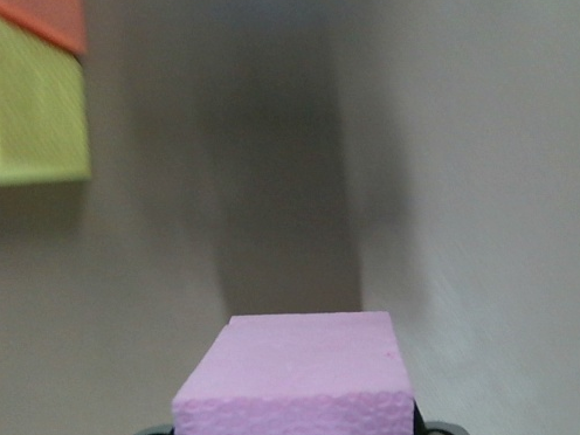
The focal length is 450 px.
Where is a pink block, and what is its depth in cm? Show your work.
Pixel: (294, 412)
Endpoints: (173, 410), (412, 410)
Apparent size = 412 - 173 = 239 px
Real size ≈ 5.7 cm
Depth = focal length × real size / apparent size = 450 × 5.7 / 239 = 10.7 cm
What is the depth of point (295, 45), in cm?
22.2
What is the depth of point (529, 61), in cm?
21.7
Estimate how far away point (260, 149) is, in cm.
22.4
